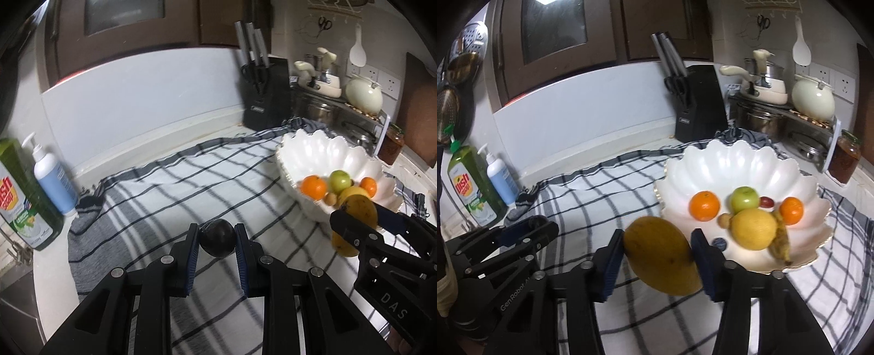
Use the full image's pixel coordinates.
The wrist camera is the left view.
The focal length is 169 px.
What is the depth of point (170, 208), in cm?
27.2
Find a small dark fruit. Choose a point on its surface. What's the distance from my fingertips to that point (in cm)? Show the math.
Where the fingertips would meet: at (216, 229), depth ~ 13.1 cm
Small dark fruit: at (218, 237), depth ~ 10.6 cm
Ahead = object depth - fingertip depth = 10.6 - 13.1 = -2.5 cm
Right of the fingertips ~ 0.1 cm
Down from the fingertips ~ -0.1 cm
Straight-line distance = sqrt(ahead**2 + right**2 + down**2) = sqrt((-2.5)**2 + 0.1**2 + (-0.1)**2) = 2.5 cm
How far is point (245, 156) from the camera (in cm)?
37.9
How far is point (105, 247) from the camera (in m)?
0.208
